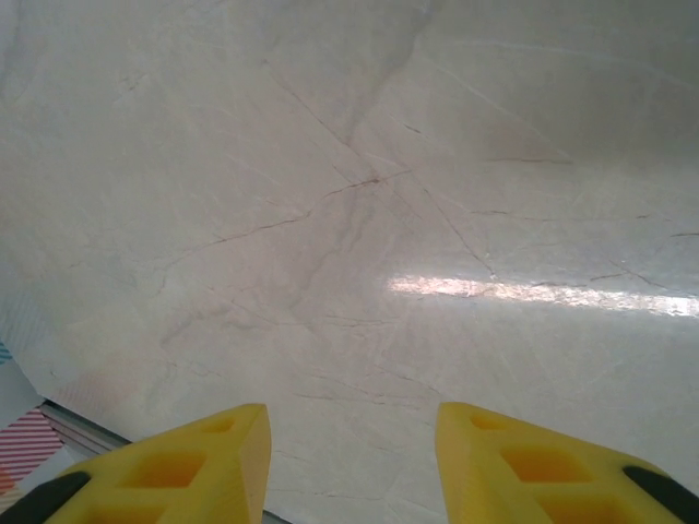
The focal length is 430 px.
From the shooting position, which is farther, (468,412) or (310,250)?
(310,250)

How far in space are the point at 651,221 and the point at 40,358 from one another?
1.990ft

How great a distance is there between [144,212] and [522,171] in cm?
19.8

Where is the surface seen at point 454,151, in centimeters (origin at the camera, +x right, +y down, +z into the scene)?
(3.4, -3.4, 13.1)

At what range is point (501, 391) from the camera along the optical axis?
0.166 metres

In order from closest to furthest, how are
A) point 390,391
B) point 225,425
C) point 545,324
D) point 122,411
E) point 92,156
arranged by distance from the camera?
point 225,425 < point 545,324 < point 390,391 < point 92,156 < point 122,411

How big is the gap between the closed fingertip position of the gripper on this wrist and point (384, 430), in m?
0.136

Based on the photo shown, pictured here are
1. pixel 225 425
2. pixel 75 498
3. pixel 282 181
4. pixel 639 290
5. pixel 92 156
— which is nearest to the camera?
pixel 75 498

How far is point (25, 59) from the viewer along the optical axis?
0.227 metres

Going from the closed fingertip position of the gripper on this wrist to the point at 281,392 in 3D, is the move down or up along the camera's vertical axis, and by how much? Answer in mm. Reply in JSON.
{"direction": "down", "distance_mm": 41}

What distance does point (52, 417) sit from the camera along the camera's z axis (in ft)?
2.094

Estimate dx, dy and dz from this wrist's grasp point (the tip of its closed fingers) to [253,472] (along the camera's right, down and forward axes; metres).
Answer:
(-0.018, 0.004, -0.013)

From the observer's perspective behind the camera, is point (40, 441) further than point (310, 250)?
Yes

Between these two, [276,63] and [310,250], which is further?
[310,250]

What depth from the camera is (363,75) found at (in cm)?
13.5

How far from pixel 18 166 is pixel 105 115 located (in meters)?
0.133

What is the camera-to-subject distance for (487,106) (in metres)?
0.120

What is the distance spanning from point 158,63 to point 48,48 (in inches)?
3.18

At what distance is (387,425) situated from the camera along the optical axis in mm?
215

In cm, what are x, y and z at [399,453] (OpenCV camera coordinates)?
(2.8, 9.8, 22.1)

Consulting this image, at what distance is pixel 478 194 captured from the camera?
134 millimetres

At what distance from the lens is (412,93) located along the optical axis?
0.130 m

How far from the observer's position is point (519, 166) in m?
0.124

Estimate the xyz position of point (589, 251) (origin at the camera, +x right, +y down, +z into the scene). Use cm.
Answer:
(7.2, -0.3, 12.5)

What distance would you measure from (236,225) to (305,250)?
39 mm

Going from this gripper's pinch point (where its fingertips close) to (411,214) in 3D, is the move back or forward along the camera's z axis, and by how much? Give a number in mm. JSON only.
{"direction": "forward", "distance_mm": 57}

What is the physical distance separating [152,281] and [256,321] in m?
0.085
